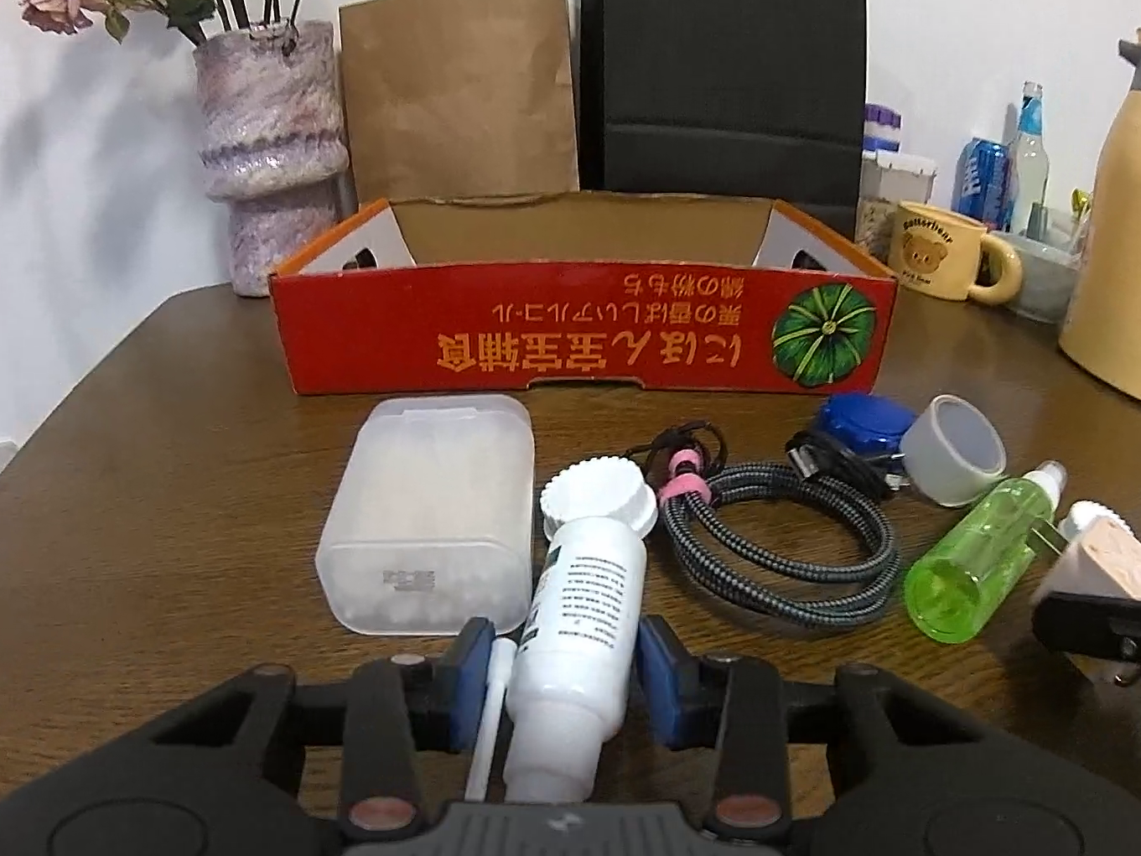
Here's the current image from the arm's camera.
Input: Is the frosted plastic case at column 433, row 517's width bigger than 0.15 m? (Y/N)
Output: N.
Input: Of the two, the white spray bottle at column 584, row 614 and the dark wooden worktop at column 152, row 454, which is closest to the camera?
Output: It looks like the white spray bottle is nearer.
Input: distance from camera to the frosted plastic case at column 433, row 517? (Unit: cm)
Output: The frosted plastic case at column 433, row 517 sits about 18.3 cm away.
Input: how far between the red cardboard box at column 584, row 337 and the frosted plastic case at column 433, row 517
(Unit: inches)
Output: Just about 6.2 in.
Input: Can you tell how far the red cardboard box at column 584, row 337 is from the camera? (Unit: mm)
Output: 307 mm or so.
